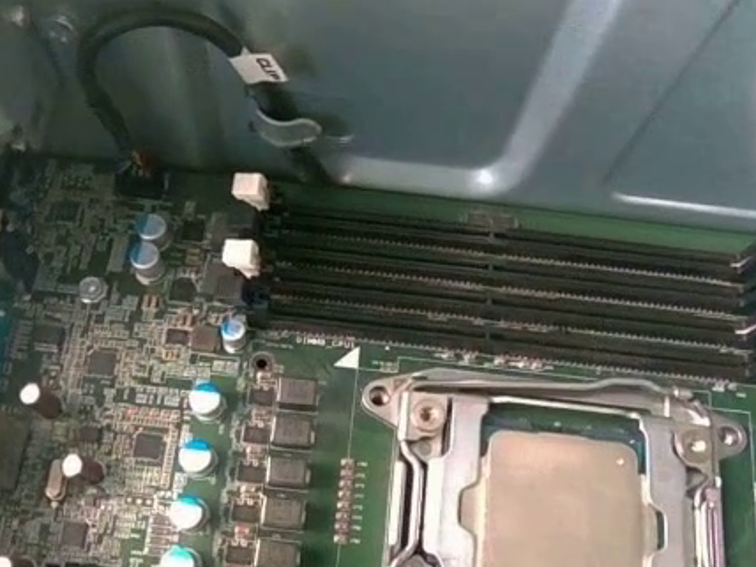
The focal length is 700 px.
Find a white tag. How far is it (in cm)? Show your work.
Pixel: (253, 68)
Opposite edges: (236, 68), (280, 66)
Apparent size = sqrt((280 - 236)^2 + (68 - 66)^2) = 44 px
Actual size: about 1.1 cm
Distance = focal length * actual size / apparent size = 700 * 1.1 / 44 = 17.5 cm
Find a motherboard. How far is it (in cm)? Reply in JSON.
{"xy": [218, 511], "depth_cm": 17.7}
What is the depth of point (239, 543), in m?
0.174
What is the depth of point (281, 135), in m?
0.187
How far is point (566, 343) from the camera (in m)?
0.190
